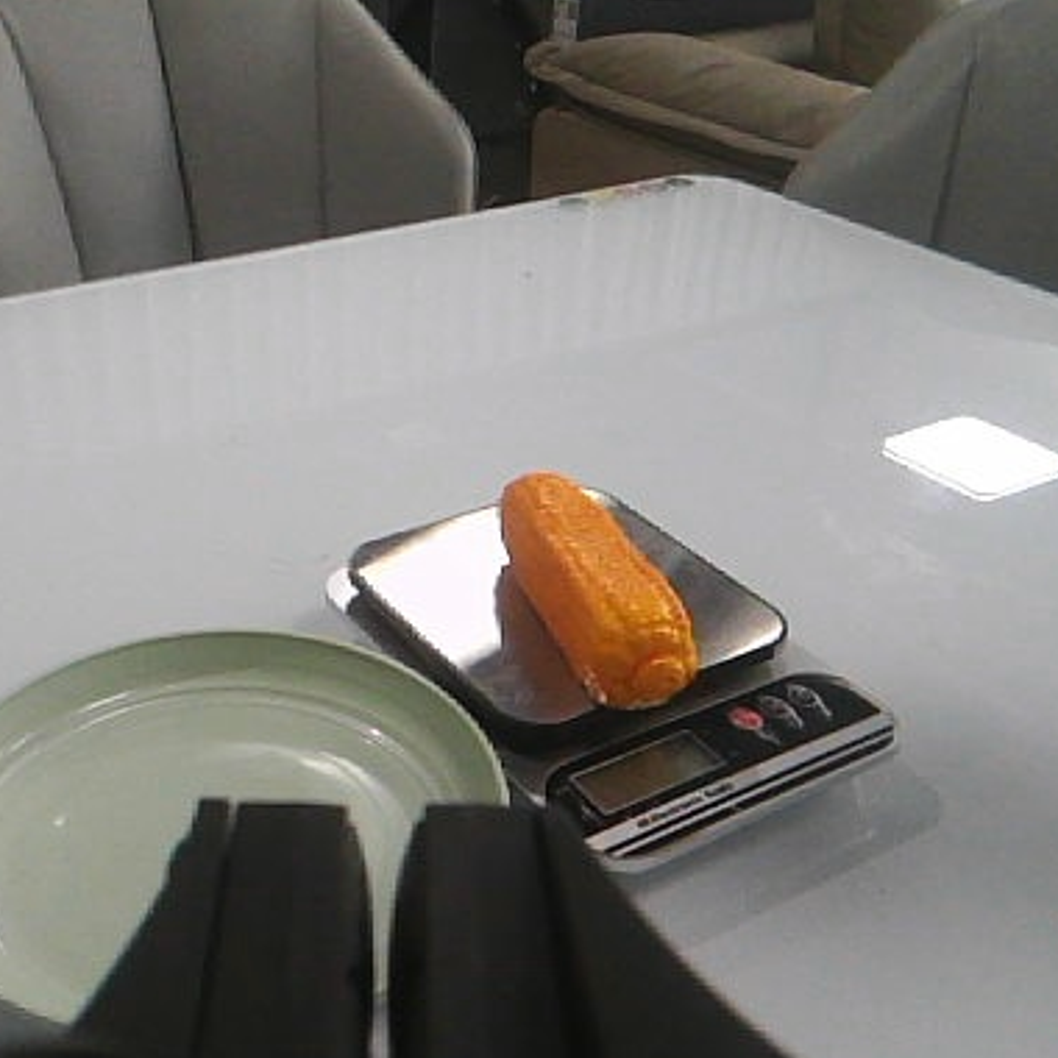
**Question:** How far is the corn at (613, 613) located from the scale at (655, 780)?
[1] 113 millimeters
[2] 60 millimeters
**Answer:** 2

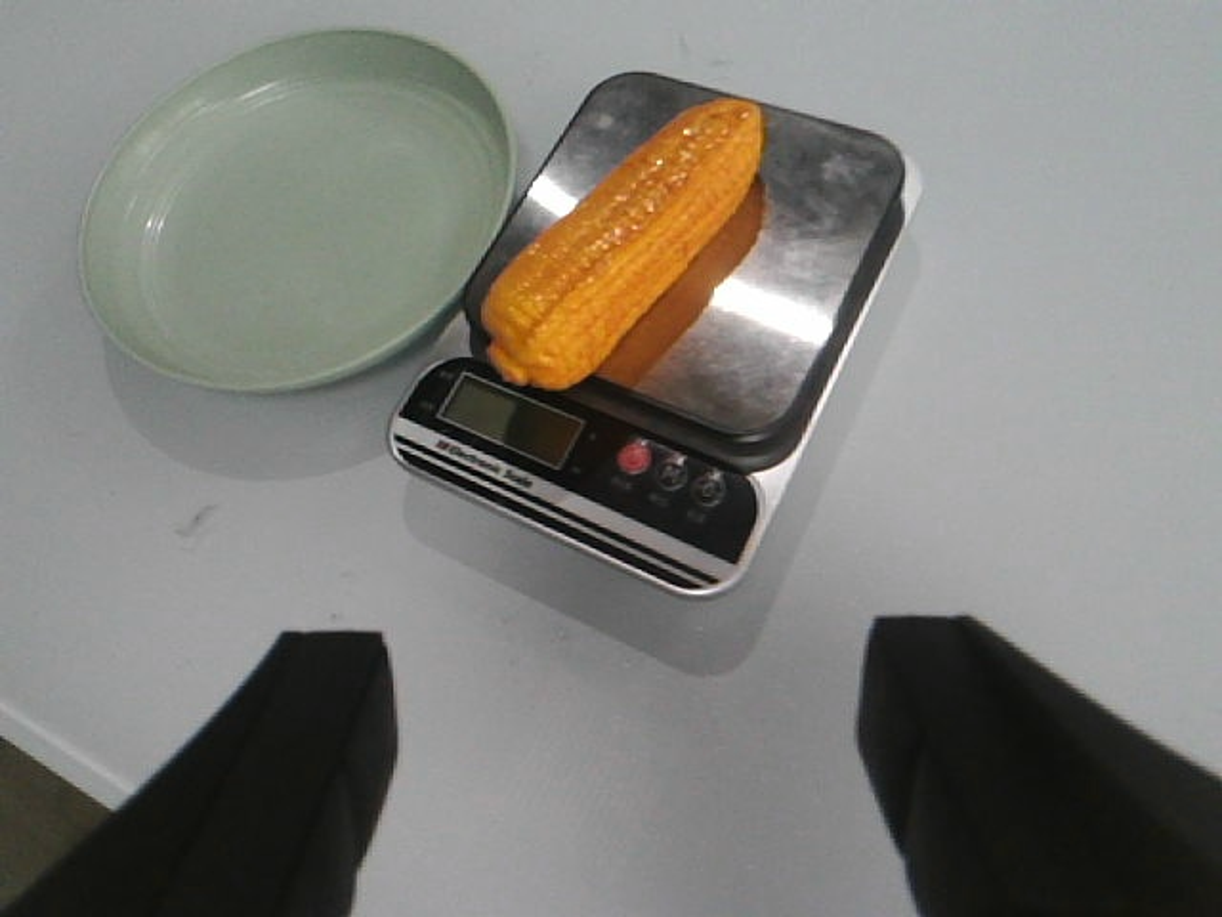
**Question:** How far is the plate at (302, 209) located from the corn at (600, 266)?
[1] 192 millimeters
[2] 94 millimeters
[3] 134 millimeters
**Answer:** 1

